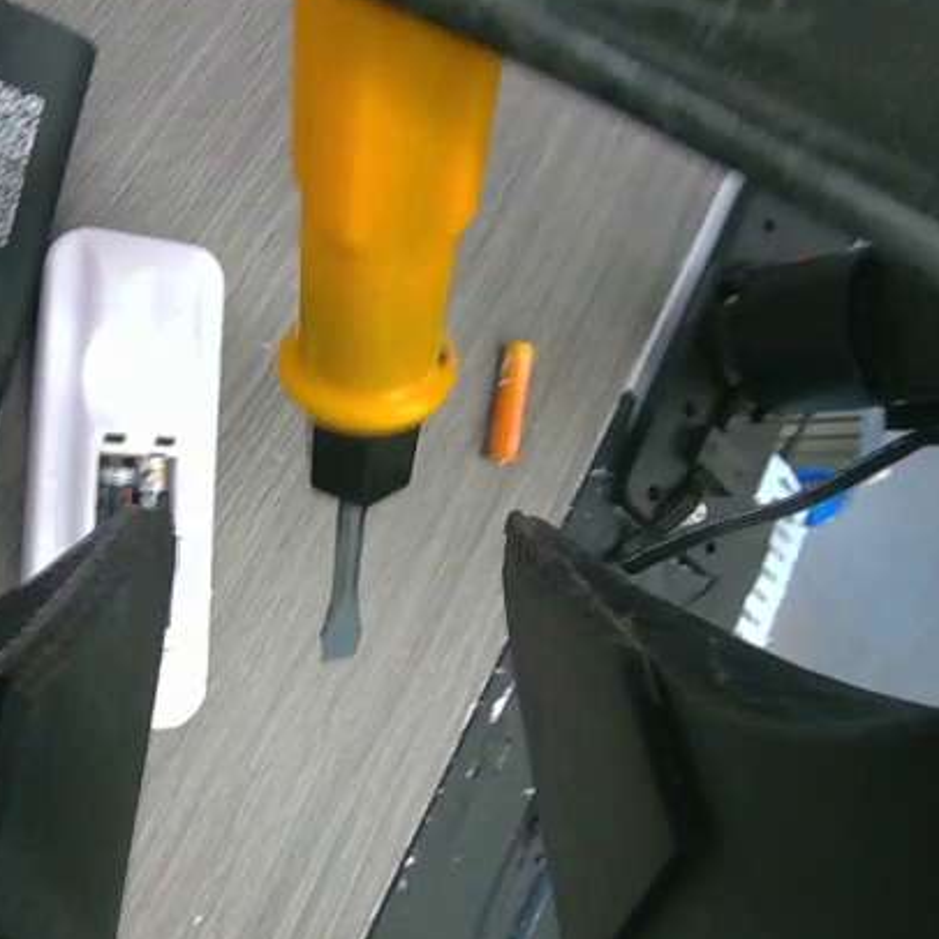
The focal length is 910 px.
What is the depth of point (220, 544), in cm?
26.9
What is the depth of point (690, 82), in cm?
6.4
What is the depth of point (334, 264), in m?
0.083
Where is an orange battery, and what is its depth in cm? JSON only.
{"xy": [509, 396], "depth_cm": 32.0}
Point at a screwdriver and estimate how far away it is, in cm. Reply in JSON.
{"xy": [392, 91], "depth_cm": 7.1}
